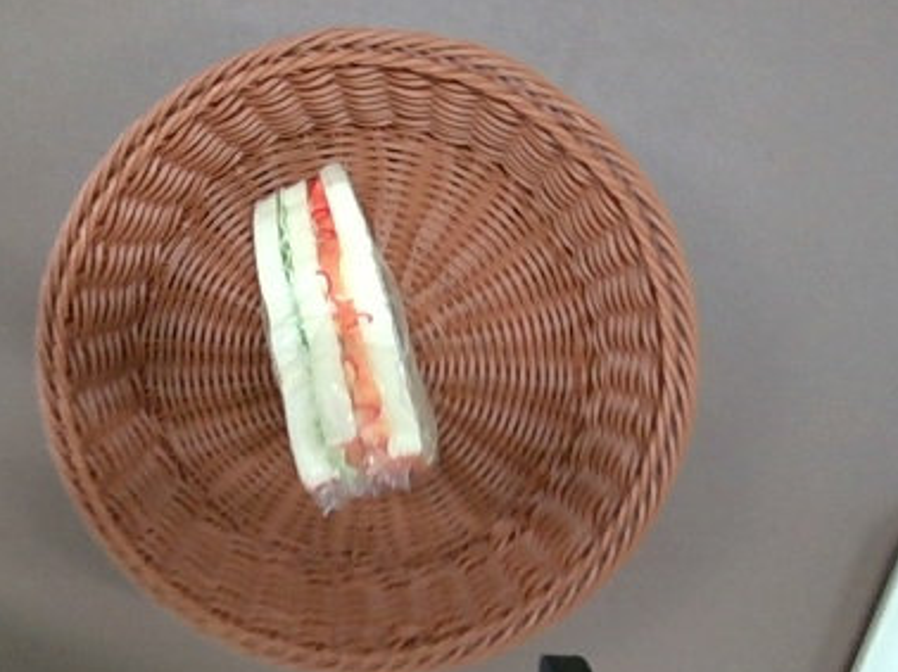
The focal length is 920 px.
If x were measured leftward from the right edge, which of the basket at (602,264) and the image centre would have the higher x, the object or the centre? the centre
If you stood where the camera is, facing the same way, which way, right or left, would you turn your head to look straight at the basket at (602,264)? right
